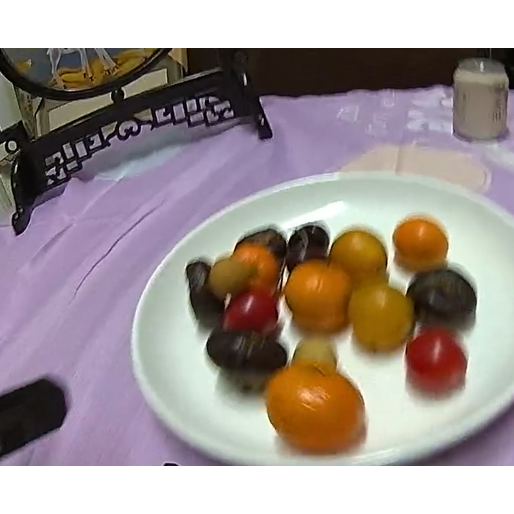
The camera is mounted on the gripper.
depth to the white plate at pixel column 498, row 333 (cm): 21.6
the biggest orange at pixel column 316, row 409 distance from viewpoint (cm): 17.5
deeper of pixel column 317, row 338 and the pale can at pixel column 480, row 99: pale can at pixel column 480, row 99
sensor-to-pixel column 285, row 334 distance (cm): 26.7
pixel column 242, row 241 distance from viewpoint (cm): 32.6
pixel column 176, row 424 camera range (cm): 19.9
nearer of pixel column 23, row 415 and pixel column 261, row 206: pixel column 23, row 415
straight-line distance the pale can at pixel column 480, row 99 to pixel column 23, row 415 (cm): 49.1
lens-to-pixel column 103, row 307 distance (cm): 35.2
